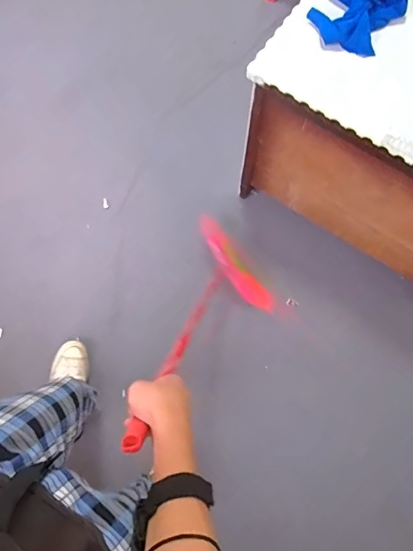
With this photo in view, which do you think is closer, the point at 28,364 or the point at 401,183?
the point at 401,183

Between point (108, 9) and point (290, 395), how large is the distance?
5.432ft

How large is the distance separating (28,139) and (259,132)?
96.2 centimetres

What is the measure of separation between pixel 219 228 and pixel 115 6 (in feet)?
3.357

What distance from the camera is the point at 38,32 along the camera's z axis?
178.4 centimetres

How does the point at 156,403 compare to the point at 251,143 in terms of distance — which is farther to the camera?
the point at 251,143

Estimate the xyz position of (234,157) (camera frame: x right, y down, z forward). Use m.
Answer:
(0.102, -0.434, 1.596)

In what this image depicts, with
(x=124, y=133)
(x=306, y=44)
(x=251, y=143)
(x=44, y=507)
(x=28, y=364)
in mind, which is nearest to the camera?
(x=44, y=507)

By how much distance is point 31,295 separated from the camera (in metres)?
1.536

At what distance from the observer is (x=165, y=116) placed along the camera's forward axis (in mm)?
1650

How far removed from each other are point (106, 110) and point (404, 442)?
159.1 cm

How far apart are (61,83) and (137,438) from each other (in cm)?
161.0

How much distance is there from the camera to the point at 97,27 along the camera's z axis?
1724 millimetres

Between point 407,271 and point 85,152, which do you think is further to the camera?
point 85,152

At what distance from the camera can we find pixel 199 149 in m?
1.614

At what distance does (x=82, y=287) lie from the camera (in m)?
1.547

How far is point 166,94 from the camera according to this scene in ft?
5.491

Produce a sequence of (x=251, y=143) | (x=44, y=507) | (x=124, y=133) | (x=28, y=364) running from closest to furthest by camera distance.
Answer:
(x=44, y=507) → (x=251, y=143) → (x=28, y=364) → (x=124, y=133)

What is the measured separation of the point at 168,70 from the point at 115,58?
0.684 ft

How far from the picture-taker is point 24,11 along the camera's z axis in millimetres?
1802

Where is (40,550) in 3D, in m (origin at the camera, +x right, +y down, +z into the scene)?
(-0.155, 0.258, 0.417)

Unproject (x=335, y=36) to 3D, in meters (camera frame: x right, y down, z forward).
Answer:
(0.301, -0.556, 0.994)

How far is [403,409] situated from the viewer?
1.474 metres
